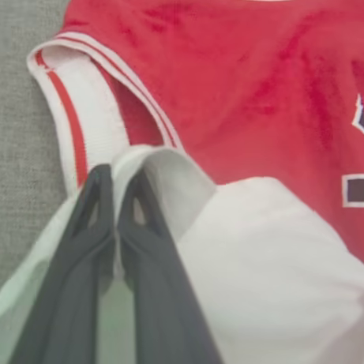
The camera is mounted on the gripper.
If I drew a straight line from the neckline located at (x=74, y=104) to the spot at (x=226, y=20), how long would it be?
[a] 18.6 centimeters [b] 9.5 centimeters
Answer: [b]
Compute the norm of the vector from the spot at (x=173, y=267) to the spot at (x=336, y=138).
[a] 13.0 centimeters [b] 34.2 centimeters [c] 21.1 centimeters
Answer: [a]
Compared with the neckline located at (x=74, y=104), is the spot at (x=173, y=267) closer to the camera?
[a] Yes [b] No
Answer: [a]
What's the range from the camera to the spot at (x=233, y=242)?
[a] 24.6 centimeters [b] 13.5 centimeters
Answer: [b]
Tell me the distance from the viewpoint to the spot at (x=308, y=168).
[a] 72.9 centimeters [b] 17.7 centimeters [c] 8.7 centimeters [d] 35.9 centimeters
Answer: [b]
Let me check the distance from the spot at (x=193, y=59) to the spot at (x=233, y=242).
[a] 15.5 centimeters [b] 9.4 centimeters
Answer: [b]
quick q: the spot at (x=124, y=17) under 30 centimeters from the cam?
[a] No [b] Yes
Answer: [b]
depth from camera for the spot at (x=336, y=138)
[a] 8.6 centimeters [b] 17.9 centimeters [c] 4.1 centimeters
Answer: [b]
